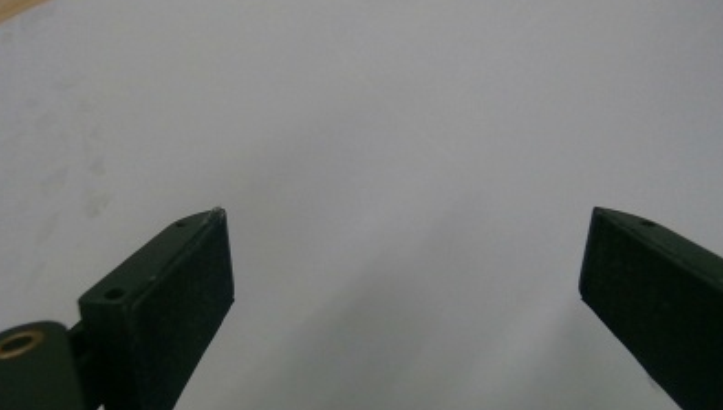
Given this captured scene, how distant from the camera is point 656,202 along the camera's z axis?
0.153m

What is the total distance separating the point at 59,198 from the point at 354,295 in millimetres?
146

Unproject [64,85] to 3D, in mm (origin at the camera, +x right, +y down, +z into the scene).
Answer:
(-166, -67, 220)

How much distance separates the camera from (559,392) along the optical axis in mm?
125

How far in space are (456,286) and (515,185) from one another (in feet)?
0.166

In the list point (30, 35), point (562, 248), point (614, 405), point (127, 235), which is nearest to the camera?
point (614, 405)

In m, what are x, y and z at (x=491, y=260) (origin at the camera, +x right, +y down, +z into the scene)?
(0.048, 0.021, 0.147)

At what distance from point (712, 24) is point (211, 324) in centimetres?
26.2

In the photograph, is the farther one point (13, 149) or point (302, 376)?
point (13, 149)

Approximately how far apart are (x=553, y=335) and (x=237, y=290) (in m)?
0.114

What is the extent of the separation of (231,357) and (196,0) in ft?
0.722

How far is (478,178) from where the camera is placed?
0.166 meters

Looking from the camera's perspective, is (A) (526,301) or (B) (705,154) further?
(B) (705,154)

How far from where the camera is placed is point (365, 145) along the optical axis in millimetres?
180

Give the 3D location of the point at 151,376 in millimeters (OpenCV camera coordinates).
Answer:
(-34, 28, 65)

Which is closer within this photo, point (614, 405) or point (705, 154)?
point (614, 405)

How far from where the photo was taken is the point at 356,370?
13.2cm

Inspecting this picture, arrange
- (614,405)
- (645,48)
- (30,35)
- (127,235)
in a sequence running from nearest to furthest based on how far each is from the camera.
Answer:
1. (614,405)
2. (127,235)
3. (645,48)
4. (30,35)

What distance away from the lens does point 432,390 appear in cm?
12.8

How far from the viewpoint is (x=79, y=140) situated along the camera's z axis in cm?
19.9

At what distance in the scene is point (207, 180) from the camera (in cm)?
17.9

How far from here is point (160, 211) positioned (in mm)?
173

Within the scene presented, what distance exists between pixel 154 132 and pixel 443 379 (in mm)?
173
